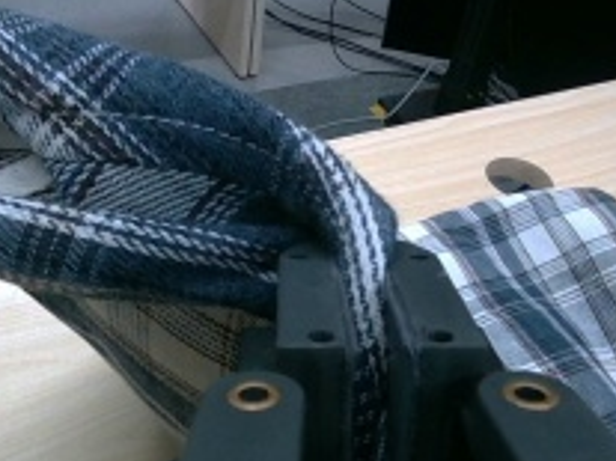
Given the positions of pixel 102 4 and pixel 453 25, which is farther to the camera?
pixel 102 4

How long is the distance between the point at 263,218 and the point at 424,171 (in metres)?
0.35

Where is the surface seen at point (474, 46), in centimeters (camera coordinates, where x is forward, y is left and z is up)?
(159.5, -40.7, 45.1)

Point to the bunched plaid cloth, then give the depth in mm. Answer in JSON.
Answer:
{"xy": [123, 188], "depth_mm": 116}

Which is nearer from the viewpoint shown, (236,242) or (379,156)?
(236,242)

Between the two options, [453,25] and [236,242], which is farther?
[453,25]

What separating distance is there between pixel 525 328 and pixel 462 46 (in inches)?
56.02

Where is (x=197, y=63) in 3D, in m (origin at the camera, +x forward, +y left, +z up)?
(1.876, 0.319, 0.481)

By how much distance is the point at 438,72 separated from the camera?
6.076 feet

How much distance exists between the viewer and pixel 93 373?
0.993 feet

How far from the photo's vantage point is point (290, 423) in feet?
0.21

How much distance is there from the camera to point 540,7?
59.43 inches

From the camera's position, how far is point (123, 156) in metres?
0.12

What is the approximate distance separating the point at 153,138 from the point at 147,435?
0.668 feet

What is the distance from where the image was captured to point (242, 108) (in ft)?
0.37

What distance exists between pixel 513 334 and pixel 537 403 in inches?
10.50

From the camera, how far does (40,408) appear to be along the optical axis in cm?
28.7

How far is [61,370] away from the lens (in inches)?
11.91
